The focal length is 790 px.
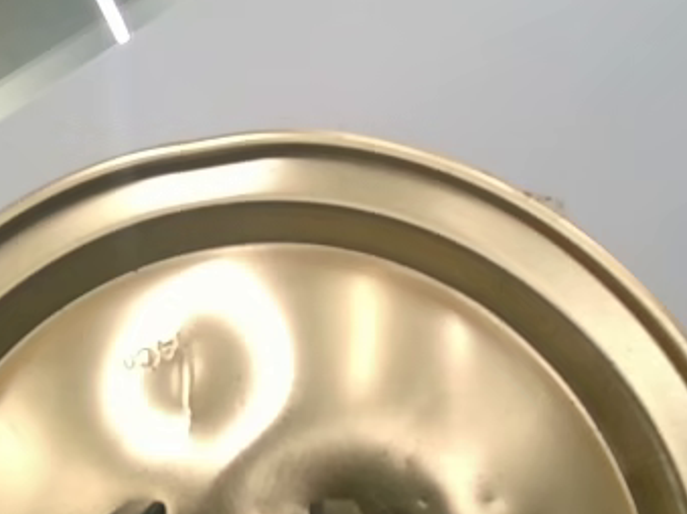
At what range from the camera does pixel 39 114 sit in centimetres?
27.3

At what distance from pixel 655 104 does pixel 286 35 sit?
12.5 cm

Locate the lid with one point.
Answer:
(473, 383)

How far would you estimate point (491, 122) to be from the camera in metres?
0.265

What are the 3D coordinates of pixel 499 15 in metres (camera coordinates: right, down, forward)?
(0.053, -0.081, 0.278)

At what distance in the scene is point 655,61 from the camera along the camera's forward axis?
0.272 metres

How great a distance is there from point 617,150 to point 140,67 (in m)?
0.161

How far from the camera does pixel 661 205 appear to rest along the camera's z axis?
25.6 centimetres

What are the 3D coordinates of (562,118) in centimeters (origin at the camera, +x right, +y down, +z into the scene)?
(7.1, -4.5, 26.5)

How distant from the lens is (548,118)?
26.5 cm

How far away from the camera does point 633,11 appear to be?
0.278 meters

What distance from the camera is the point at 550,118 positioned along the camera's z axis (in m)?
0.265

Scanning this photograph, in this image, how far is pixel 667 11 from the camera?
0.912ft
